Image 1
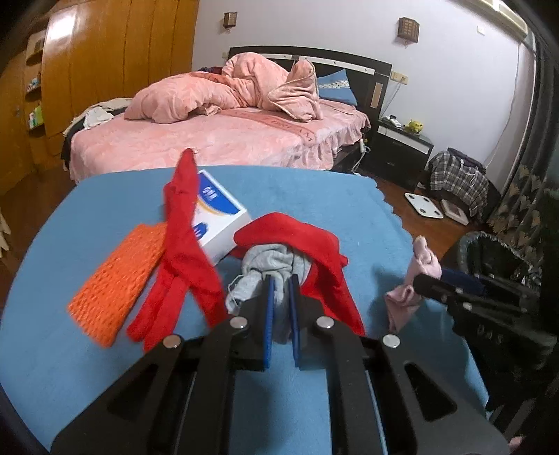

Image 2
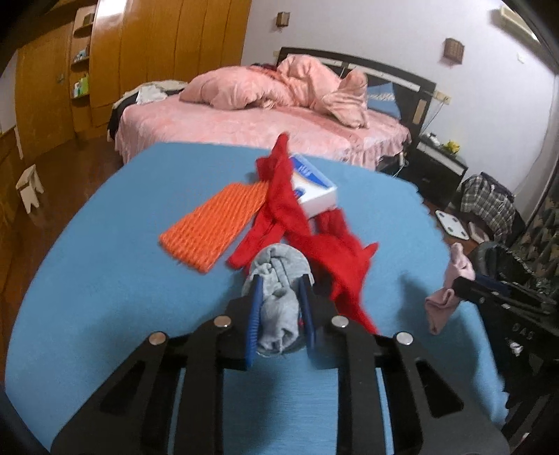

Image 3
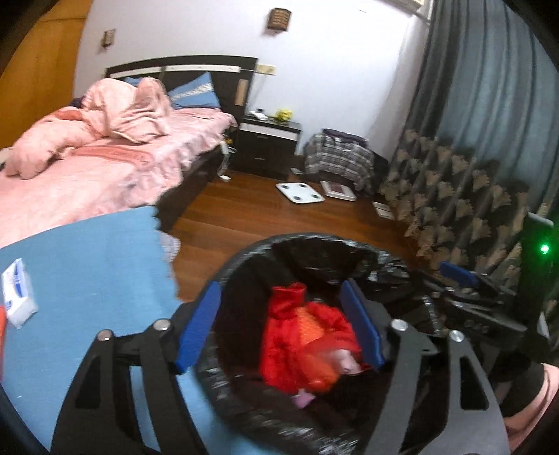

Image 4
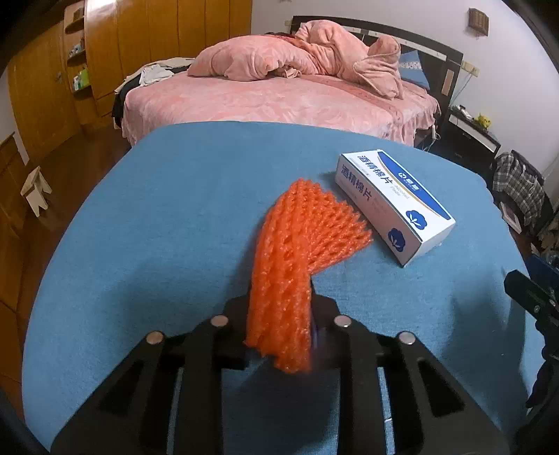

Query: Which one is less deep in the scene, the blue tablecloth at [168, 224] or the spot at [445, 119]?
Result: the blue tablecloth at [168, 224]
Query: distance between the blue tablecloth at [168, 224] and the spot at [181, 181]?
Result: 56 millimeters
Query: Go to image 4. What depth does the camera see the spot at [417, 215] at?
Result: 131 millimeters
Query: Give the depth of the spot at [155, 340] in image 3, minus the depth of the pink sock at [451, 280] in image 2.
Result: -92 millimeters
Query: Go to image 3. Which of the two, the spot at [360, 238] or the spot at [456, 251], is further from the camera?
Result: the spot at [360, 238]
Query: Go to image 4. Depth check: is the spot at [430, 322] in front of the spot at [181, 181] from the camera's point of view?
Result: yes
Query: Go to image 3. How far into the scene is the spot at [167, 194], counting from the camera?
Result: 889 millimeters
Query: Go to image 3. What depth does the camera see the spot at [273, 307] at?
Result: 317 millimeters
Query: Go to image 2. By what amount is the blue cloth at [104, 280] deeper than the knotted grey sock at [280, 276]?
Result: 38 millimeters
